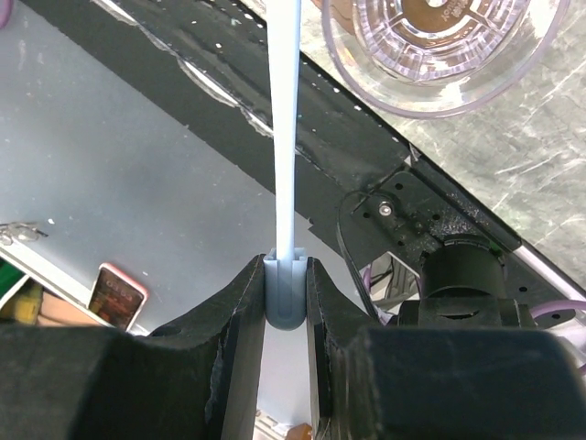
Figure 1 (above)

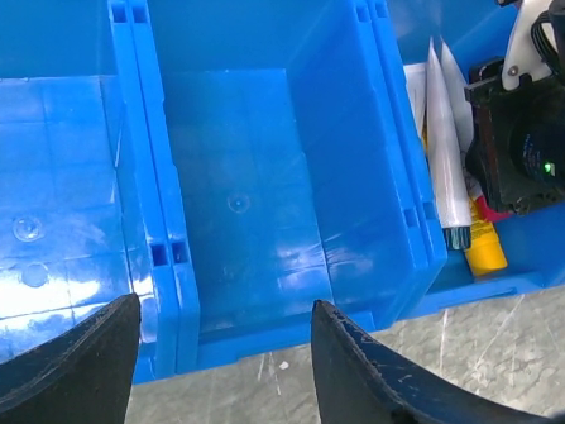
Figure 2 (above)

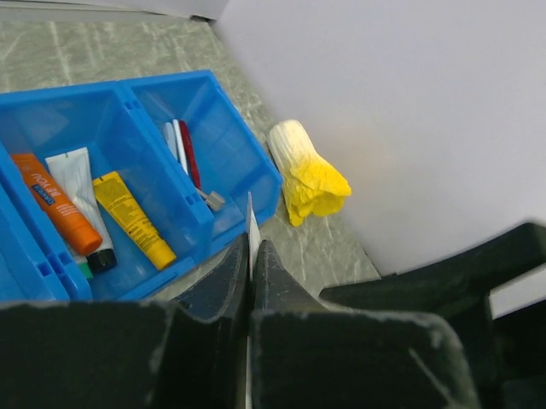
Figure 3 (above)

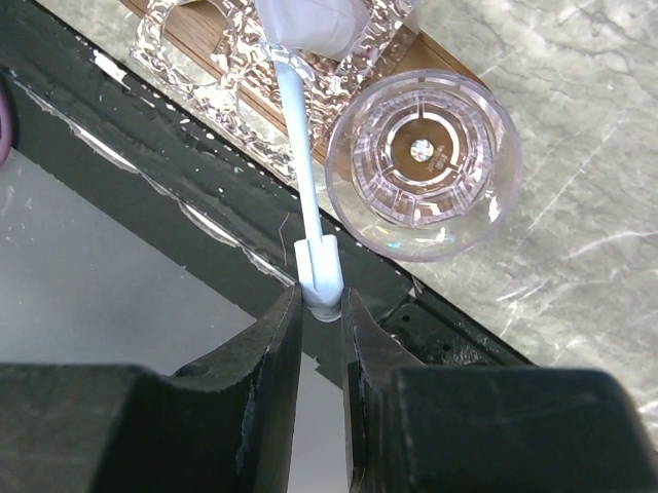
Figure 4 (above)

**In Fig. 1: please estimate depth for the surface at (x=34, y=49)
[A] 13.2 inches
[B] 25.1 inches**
[A]

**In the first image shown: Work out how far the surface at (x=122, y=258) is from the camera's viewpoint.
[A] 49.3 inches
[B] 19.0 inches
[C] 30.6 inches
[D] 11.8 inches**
[B]

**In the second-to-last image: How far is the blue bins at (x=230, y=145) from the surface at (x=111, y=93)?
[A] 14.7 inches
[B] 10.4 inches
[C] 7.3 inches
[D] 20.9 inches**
[C]

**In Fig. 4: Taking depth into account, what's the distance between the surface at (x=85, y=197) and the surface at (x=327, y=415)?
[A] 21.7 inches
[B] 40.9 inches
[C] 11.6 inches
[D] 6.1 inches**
[C]

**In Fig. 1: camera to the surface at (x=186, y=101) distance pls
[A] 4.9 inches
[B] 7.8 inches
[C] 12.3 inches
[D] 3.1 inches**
[C]

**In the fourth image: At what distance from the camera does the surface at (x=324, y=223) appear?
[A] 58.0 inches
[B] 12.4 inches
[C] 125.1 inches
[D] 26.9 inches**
[B]

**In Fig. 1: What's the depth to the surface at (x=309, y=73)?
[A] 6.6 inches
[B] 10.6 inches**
[B]

